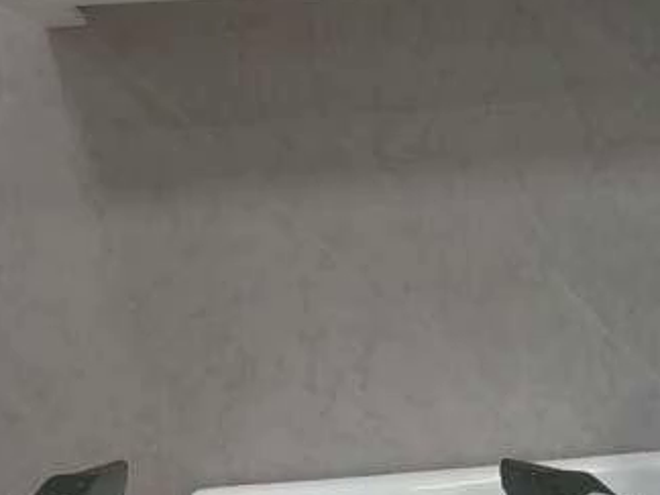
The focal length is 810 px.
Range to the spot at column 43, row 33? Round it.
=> Roughly 23 in from the viewpoint.
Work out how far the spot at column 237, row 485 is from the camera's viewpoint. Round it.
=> 25 in.
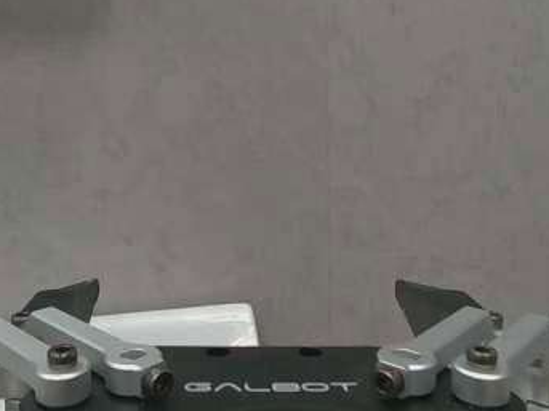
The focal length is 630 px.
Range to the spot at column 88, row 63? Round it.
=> Roughly 20 in from the viewpoint.
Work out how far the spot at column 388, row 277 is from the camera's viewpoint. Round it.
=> 24 in.
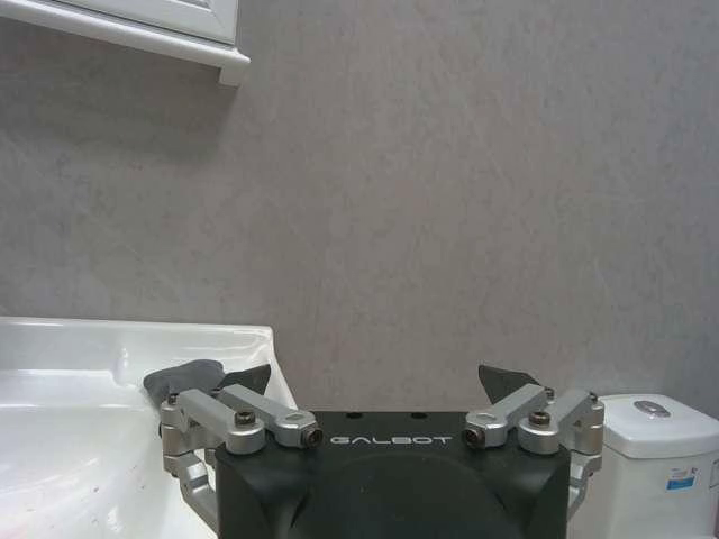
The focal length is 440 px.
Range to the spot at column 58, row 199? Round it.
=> Roughly 23 in from the viewpoint.
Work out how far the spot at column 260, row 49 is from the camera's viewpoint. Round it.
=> 25 in.
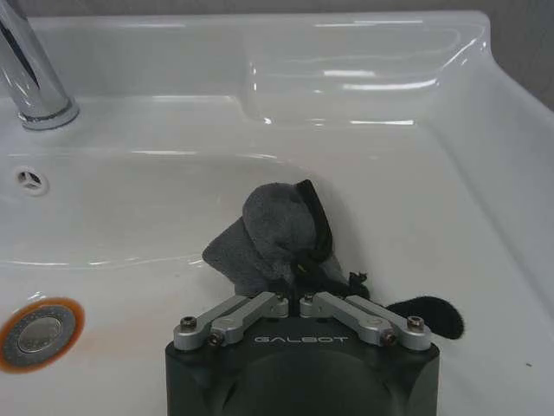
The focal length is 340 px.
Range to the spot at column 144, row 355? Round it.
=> Roughly 12 in from the viewpoint.
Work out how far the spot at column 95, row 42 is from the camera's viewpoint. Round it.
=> 13 in.
